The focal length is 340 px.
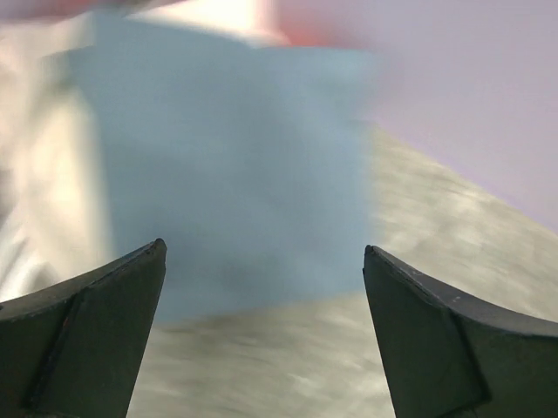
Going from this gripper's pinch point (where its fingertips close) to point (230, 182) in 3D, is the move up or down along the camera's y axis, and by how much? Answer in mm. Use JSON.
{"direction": "up", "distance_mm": 40}

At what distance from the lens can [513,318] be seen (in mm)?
73

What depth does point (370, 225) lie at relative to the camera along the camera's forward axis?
15.57 inches

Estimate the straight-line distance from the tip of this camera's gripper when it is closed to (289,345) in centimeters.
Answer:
23.0

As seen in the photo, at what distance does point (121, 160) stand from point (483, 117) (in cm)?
35.0

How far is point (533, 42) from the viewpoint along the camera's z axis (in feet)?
0.863

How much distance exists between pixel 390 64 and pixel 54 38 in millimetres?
284

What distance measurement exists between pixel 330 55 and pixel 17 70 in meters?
0.230

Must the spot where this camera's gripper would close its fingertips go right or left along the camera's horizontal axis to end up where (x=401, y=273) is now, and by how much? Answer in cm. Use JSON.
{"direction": "right", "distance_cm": 4.5}

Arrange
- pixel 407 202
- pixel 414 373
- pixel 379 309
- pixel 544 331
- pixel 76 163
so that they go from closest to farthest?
pixel 544 331 < pixel 414 373 < pixel 379 309 < pixel 76 163 < pixel 407 202

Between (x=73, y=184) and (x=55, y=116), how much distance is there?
0.046m

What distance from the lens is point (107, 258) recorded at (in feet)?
0.811

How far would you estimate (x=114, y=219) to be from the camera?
24.4 centimetres

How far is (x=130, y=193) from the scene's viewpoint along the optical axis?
9.60 inches

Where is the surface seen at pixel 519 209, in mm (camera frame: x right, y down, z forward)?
(346, -3, 484)

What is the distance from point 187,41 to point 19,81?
11.5 cm

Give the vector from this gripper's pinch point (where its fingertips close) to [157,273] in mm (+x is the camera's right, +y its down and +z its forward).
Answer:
(-43, 8, -10)

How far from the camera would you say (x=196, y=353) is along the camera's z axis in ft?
1.031

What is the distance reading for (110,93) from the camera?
0.231 meters

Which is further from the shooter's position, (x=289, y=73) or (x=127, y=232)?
(x=289, y=73)

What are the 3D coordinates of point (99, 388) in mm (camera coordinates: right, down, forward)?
(-51, 51, 96)

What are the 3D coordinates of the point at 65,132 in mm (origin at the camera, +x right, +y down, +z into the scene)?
(-140, -52, 223)

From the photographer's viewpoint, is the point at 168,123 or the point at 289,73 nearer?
the point at 168,123

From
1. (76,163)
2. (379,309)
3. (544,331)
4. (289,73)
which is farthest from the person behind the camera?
(289,73)

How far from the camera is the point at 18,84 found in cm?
20.2

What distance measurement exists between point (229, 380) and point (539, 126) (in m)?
0.393

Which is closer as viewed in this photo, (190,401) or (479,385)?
(479,385)
